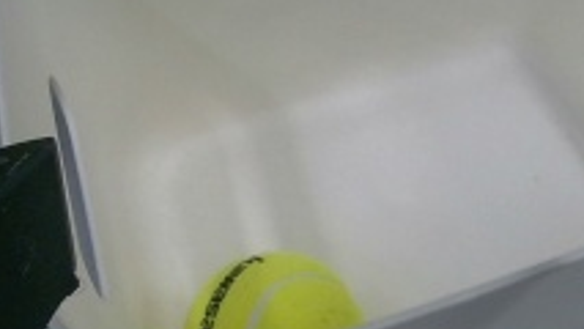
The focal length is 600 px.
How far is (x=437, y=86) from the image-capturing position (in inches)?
13.05

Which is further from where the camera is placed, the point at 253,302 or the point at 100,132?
the point at 100,132

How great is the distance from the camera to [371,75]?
325 mm

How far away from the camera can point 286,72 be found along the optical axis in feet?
1.007

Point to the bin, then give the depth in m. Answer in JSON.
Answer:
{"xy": [138, 9], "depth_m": 0.252}

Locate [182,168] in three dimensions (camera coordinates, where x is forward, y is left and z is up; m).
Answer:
(0.304, 0.055, -0.002)

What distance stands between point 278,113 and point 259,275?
0.425 ft

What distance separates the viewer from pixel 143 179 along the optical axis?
293mm

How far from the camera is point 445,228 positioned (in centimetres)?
28.2

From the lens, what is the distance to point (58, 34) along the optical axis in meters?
0.223

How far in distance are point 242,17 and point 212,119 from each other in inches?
2.27

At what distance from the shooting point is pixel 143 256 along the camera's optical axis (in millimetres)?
276

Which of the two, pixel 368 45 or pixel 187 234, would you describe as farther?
pixel 368 45

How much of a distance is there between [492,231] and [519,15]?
12.4 centimetres

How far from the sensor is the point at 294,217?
0.947 feet

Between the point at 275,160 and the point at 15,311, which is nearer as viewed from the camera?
the point at 15,311

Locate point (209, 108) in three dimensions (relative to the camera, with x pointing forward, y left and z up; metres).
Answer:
(0.303, 0.041, 0.028)

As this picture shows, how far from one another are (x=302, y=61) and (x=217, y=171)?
0.232 ft

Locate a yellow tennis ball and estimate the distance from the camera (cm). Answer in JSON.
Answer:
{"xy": [270, 305], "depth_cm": 19.8}
